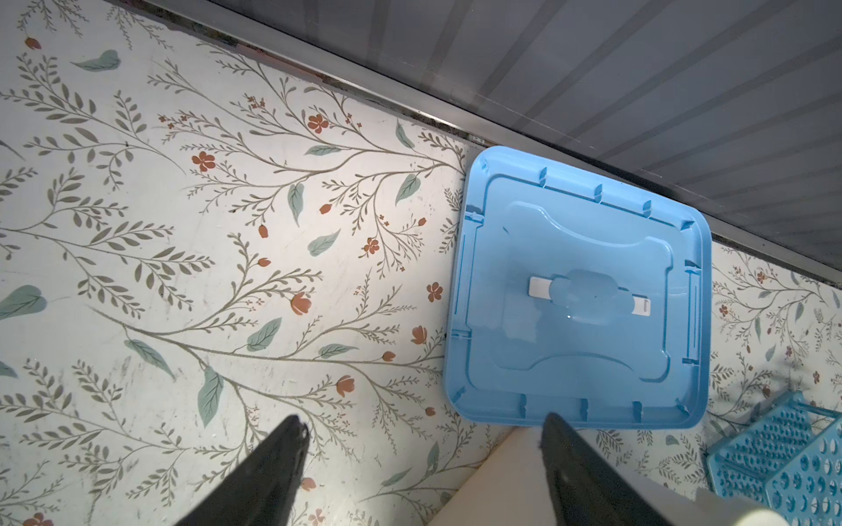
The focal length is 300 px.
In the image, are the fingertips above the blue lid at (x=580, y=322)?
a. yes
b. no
b
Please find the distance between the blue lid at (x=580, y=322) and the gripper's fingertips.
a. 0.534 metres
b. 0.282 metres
b
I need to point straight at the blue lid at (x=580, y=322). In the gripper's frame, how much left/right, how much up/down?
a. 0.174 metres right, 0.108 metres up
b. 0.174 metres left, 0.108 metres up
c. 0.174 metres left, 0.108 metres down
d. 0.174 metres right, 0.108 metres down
d
